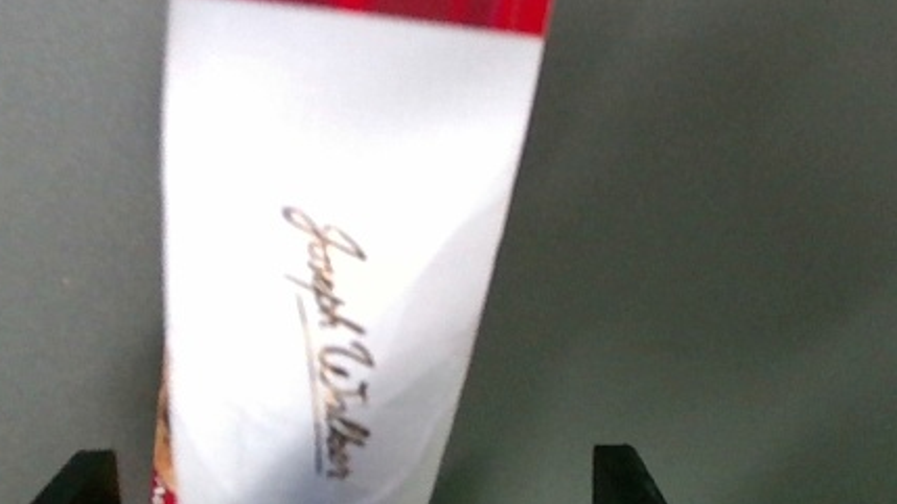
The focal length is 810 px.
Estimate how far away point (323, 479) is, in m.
0.090
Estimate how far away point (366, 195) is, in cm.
8.4
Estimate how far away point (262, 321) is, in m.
0.087
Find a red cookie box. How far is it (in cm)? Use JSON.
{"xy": [341, 306], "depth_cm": 8.6}
